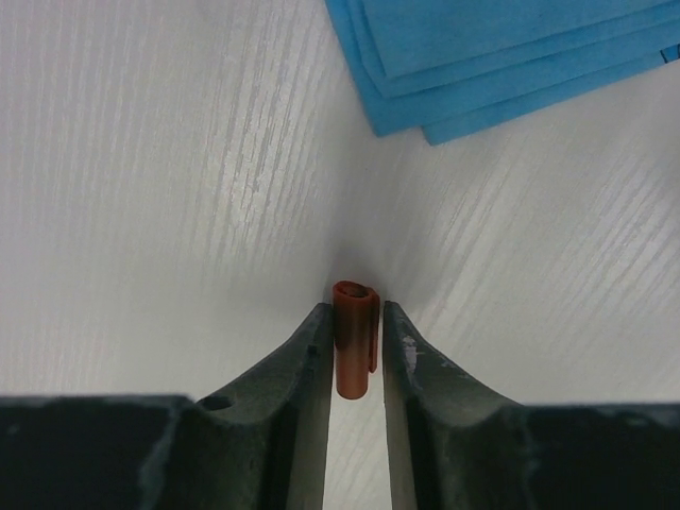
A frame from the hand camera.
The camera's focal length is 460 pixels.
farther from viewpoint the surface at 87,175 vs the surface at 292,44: the surface at 87,175
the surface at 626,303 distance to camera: 14.1 cm
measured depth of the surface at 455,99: 11.7 cm
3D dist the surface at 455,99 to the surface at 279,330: 9.1 cm
